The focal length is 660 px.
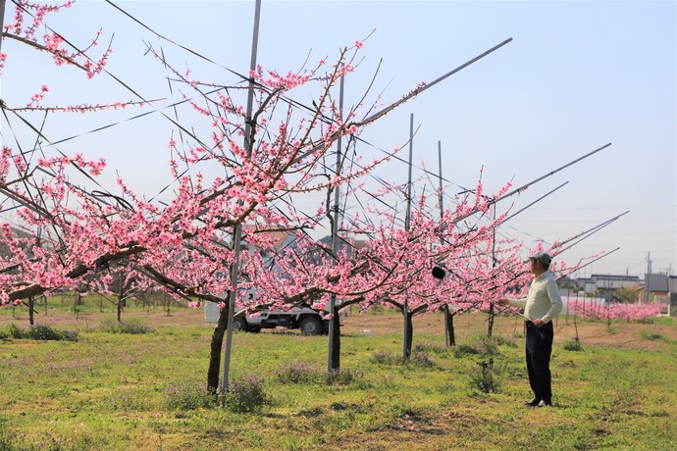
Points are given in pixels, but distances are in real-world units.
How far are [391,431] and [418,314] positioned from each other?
10.6 metres

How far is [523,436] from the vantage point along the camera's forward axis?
6.92 metres

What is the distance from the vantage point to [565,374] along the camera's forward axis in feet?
45.9

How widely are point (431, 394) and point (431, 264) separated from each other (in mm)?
2087

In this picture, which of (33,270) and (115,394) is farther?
(115,394)

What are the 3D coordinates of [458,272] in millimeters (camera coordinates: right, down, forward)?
(3568, 1383, 19719)

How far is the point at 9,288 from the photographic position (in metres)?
6.03

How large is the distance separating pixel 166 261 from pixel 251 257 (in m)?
2.58

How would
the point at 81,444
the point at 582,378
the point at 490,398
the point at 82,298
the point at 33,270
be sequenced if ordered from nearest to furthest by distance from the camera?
the point at 33,270 → the point at 81,444 → the point at 490,398 → the point at 582,378 → the point at 82,298

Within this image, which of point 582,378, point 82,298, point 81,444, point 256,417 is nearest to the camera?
point 81,444

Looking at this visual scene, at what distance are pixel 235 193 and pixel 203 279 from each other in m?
3.70

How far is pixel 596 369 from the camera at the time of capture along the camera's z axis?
15164 millimetres

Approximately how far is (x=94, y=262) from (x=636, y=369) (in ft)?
46.4

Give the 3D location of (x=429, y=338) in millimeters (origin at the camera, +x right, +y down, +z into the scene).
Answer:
(3520, 4395, 25766)

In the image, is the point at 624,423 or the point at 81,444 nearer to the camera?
the point at 81,444

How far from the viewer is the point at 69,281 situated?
5039 millimetres

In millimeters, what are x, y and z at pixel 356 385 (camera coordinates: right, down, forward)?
(301, 2660, 11016)

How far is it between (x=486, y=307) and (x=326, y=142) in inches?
626

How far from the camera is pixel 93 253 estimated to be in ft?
17.1

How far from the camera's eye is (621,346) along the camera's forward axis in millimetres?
26031

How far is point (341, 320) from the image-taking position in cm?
4050

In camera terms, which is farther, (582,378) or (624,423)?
(582,378)

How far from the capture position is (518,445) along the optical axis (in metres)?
6.51
